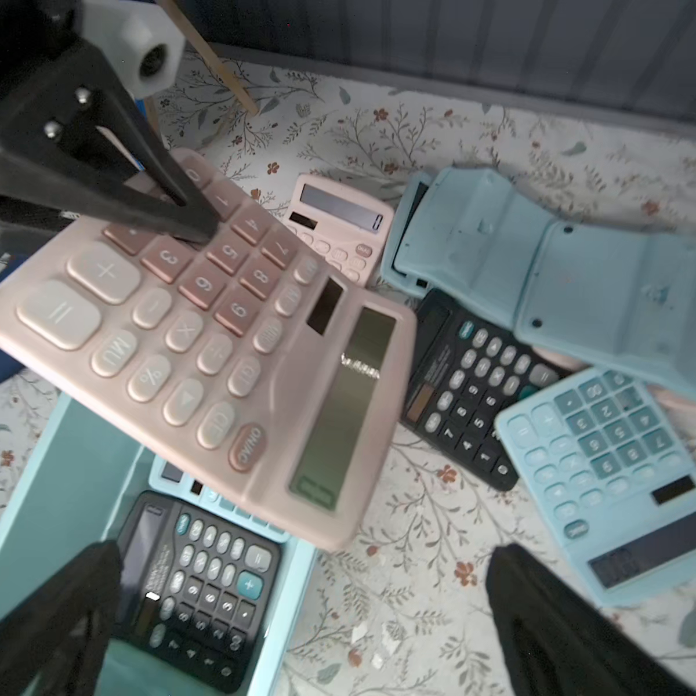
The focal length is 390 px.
Operator: Does a push to the left in the image carry the blue calculator at (644, 528) toward or away from the pink calculator at (226, 349)?
A) toward B) away from
Robot: A
Operator: Along the image's horizontal, which way should someone push the black calculator at (199, 573) to move it toward the blue calculator at (644, 528), right or left?
A) right B) left
Robot: A
Operator: Which would a lidar pulse from the camera bounce back from sooner: the pink calculator at (226, 349) or the blue calculator at (644, 528)?
A) the pink calculator B) the blue calculator
Robot: A
Operator: Does the blue calculator at (644, 528) miss out on being the less distant of it and the pink calculator at (226, 349) from the lens?
A) yes B) no
Robot: A
Operator: If the photo is trimmed a little at a time from the bottom, which of the pink calculator at (226, 349) or the blue calculator at (644, 528) gets cut off first?
A) the blue calculator B) the pink calculator
Robot: A
